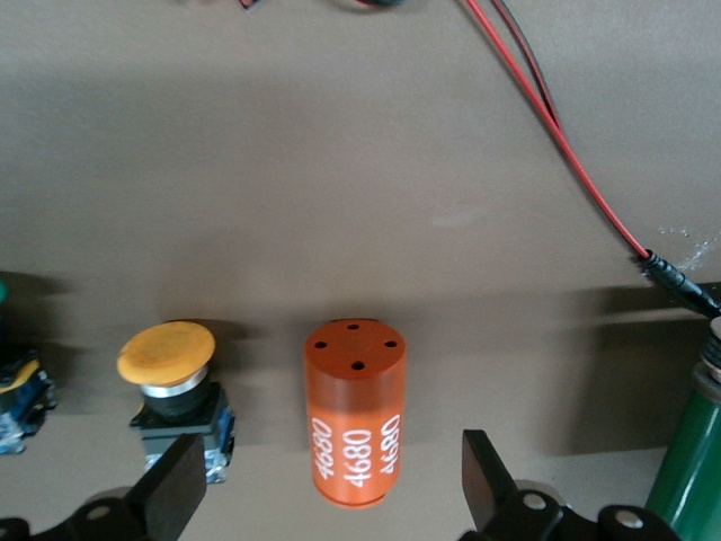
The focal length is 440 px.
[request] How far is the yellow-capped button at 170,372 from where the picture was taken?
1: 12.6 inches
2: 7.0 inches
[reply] 2: 7.0 inches
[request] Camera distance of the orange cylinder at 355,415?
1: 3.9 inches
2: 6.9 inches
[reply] 2: 6.9 inches
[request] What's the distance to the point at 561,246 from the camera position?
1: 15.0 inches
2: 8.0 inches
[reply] 2: 8.0 inches
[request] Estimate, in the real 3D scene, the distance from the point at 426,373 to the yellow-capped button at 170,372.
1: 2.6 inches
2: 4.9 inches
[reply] 2: 4.9 inches
